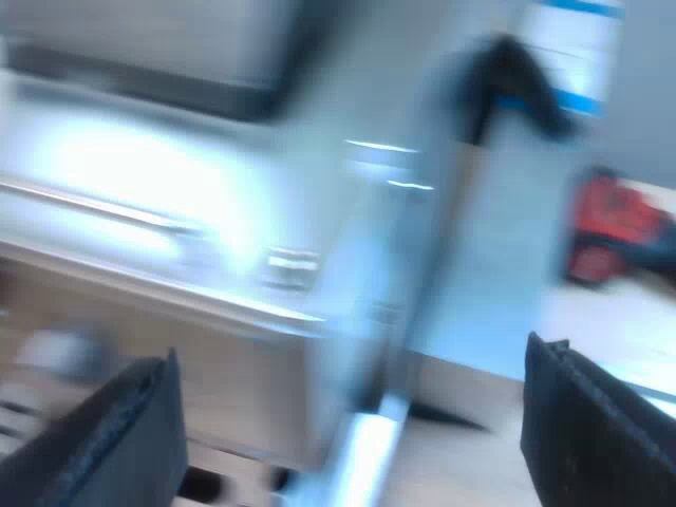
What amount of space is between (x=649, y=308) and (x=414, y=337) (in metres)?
0.235

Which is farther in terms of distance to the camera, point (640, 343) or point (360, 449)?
point (640, 343)

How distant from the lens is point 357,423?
42.0 cm

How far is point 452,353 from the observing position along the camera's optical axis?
428 mm

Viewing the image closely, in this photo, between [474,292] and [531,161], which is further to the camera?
[531,161]

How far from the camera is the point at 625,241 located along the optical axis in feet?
1.706

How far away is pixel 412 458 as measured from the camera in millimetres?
464

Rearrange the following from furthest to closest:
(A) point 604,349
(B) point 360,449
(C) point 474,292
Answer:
(A) point 604,349
(C) point 474,292
(B) point 360,449

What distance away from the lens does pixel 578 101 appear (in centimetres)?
58.3

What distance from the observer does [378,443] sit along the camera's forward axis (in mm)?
413

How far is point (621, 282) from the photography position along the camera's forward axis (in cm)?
56.2

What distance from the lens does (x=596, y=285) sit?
1.830 feet

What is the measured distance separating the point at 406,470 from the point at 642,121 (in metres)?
0.576

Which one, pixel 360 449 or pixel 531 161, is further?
pixel 531 161

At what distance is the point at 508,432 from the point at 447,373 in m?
0.078

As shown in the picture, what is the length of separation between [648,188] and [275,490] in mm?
455

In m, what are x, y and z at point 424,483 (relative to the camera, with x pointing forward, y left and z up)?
(0.453, -0.054, -0.153)

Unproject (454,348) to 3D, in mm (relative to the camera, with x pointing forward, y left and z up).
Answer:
(431, -72, -56)

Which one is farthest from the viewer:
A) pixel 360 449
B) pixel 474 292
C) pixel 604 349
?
pixel 604 349

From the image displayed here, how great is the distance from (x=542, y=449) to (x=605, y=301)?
0.483m

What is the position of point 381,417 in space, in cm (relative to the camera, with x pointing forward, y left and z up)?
(42.2, -2.3, -10.0)

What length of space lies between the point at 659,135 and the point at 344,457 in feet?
2.079

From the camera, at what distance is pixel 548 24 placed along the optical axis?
65.8 cm
